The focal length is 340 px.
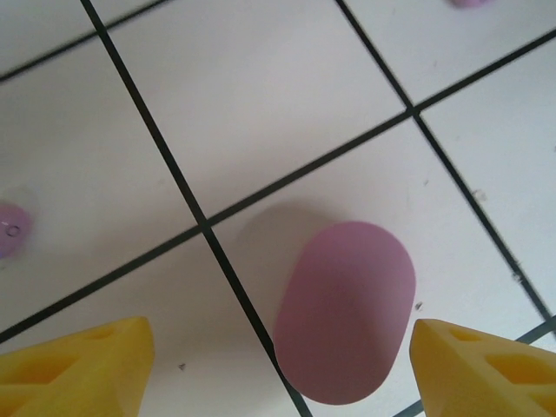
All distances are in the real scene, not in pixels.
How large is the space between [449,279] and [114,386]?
121 mm

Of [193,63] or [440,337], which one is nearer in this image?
[440,337]

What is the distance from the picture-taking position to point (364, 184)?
14.1 centimetres

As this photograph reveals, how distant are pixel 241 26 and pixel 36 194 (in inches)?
4.44

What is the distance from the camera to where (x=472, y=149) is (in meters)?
0.143

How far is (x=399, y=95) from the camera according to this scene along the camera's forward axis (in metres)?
0.146

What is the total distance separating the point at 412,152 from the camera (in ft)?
0.467

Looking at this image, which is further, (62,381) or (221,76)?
(221,76)

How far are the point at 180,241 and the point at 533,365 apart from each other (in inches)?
4.54

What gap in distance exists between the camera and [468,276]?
0.135 meters

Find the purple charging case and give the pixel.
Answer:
[346,310]

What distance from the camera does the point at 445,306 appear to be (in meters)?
0.133

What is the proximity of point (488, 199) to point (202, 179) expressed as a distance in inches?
4.62

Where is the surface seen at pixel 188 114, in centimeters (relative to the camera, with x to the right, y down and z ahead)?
(-3.7, -4.1, 14.5)

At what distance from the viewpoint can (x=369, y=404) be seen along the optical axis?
128mm

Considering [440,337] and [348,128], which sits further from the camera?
[348,128]

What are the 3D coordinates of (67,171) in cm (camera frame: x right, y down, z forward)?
(-8.7, -1.6, 14.2)

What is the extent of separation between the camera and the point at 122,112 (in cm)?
14.6
